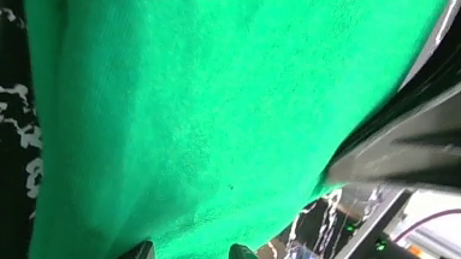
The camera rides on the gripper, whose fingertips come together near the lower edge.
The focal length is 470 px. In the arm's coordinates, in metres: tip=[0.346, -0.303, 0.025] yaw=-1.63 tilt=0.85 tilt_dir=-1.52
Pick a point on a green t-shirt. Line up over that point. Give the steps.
Green t-shirt: at (202, 58)
Where the gripper would land: (158, 234)
Error right in the image ≈ 0.020 m
Error up in the image ≈ 0.056 m
Image right, in the arm's axes = (cos(yaw), sin(yaw)) = (cos(-1.63), sin(-1.63)) = (-0.059, -0.998)
Image up, in the arm's axes = (-sin(yaw), cos(yaw)) = (0.998, -0.059)
Move = error right × image right + error up × image up = 0.020 × (-0.059, -0.998) + 0.056 × (0.998, -0.059) = (0.055, -0.023) m
Goal = tip + move = (0.346, -0.303) + (0.055, -0.023) = (0.401, -0.326) m
Distance to move = √(0.055² + (-0.023)²) = 0.060 m
Lined up to begin with (within 0.02 m)? 0.060 ≥ 0.02, so no
